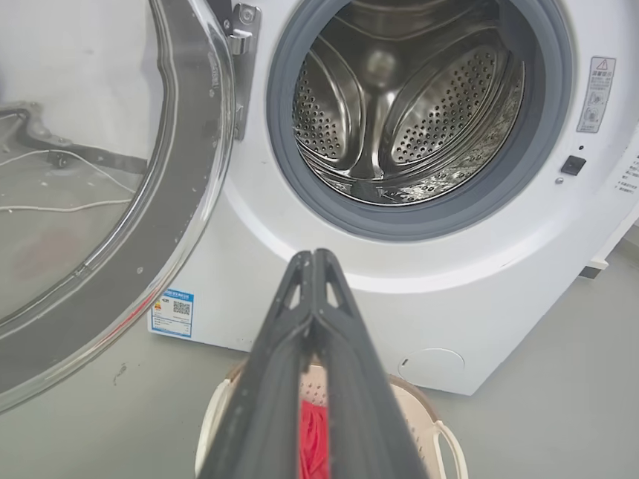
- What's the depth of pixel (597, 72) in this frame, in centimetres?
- About 37.6cm
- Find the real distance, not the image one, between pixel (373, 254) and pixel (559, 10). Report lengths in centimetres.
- About 34.4cm
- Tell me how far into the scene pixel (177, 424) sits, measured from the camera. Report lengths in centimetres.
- About 54.6cm
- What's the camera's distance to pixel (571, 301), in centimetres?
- About 107.1cm
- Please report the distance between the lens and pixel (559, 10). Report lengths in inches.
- About 13.8in
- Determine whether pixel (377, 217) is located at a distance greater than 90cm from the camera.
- No
